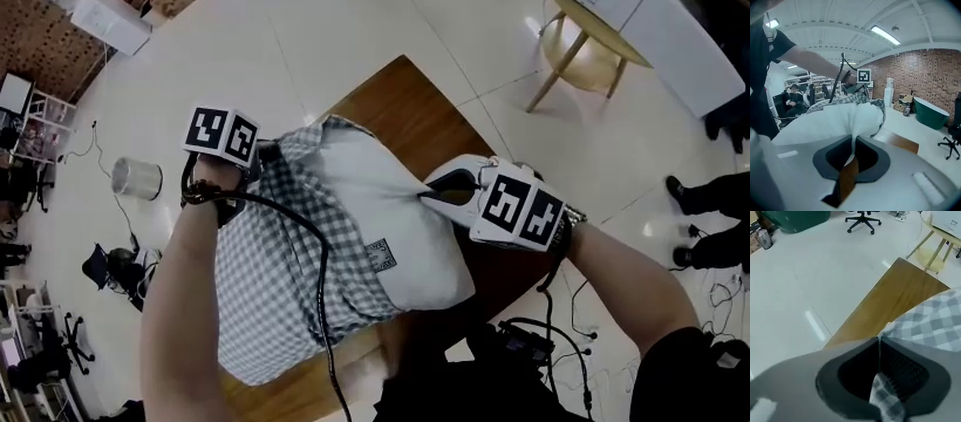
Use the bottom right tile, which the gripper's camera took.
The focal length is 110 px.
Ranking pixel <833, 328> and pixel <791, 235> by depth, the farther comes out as pixel <791, 235>.
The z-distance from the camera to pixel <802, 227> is 1.40 m.
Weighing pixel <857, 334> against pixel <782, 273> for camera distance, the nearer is pixel <857, 334>.
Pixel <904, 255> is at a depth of 1.25 m.
